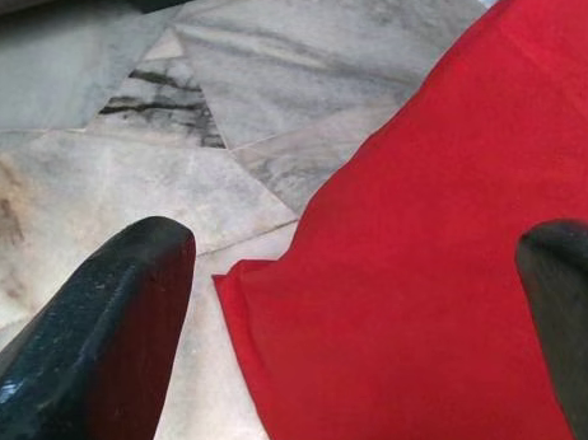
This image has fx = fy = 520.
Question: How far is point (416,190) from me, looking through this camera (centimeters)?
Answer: ~35.7 cm

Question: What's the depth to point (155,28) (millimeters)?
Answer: ~806 mm

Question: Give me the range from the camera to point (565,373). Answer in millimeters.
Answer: ~84 mm

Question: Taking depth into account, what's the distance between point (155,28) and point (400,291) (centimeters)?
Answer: ~62.7 cm

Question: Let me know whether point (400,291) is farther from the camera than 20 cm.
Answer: yes

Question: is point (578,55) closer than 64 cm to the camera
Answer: yes

